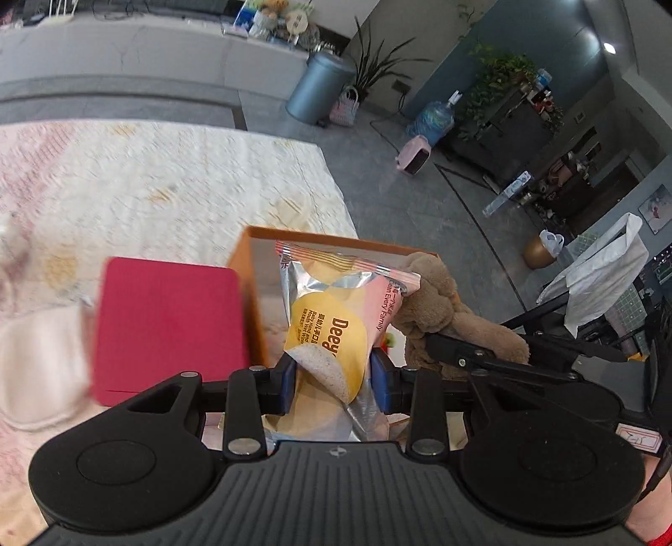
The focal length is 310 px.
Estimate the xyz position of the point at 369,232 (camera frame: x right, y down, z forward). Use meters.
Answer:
(0.133, -0.203, 1.343)

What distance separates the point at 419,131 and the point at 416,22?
91.8 cm

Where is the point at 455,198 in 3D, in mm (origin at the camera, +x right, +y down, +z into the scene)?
(836, -581, 2094)

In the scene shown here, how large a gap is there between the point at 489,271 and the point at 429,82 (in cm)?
150.7

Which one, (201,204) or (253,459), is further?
(201,204)

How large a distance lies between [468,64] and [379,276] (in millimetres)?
2601

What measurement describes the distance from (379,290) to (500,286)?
190.0 cm

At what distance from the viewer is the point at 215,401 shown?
89 millimetres

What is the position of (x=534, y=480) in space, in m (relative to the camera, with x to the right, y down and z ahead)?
(0.037, 0.038, 0.042)

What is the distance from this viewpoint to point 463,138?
7.689 ft

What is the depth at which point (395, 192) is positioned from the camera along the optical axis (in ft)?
5.473

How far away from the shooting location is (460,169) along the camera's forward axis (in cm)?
259.6

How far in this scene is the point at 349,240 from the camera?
359mm

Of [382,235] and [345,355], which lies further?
[382,235]

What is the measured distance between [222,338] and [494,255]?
2.105 m

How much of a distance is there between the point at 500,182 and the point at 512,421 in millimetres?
3708

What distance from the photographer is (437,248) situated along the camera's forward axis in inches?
61.91

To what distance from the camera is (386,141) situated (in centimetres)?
199.8

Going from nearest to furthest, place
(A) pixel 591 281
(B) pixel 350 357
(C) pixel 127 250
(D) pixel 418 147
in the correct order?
(B) pixel 350 357 → (C) pixel 127 250 → (A) pixel 591 281 → (D) pixel 418 147

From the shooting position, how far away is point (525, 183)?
2.951 meters

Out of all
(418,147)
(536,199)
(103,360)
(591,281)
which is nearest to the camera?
(103,360)

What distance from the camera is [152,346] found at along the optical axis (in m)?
0.185

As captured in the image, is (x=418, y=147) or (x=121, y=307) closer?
(x=121, y=307)
